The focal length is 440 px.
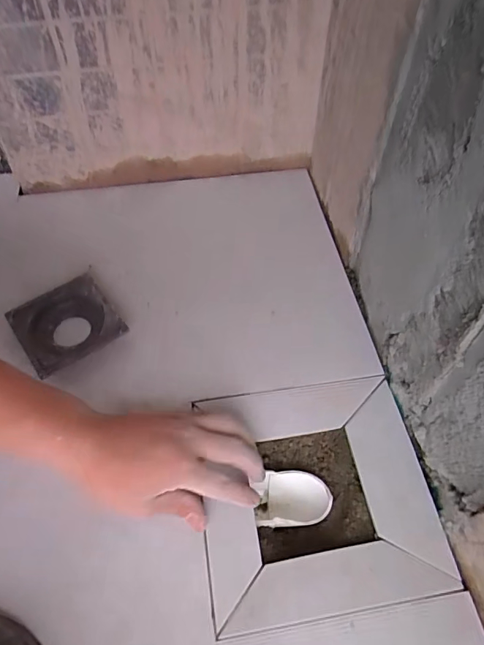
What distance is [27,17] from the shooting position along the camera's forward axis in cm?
43.7

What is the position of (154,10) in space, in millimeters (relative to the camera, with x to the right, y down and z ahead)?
(-91, -324, 456)

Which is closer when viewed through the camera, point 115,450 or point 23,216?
point 115,450

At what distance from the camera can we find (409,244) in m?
0.392

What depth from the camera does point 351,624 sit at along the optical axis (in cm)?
33.7

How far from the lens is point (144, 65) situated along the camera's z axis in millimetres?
492

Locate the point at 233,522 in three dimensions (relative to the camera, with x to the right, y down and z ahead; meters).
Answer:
(-0.007, 0.169, 0.372)

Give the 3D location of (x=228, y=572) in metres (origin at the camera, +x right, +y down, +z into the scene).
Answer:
(-0.011, 0.204, 0.357)

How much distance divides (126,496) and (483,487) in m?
0.271

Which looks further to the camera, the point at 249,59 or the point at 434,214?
the point at 249,59

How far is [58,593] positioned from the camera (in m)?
0.355

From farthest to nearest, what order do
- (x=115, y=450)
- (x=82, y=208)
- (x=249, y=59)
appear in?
1. (x=82, y=208)
2. (x=249, y=59)
3. (x=115, y=450)

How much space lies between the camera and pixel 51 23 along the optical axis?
0.445 m

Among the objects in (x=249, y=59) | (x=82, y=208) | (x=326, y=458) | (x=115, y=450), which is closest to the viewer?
(x=115, y=450)

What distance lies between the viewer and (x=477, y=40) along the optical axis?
26.8cm

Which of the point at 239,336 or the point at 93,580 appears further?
the point at 239,336

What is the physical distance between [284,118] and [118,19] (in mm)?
228

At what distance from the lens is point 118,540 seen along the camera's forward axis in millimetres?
372

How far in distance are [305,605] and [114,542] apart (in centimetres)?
16.4

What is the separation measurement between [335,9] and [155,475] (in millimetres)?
506

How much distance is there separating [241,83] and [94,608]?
56.5 centimetres

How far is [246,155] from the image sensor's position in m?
0.619

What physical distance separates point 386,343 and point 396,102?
0.226 m
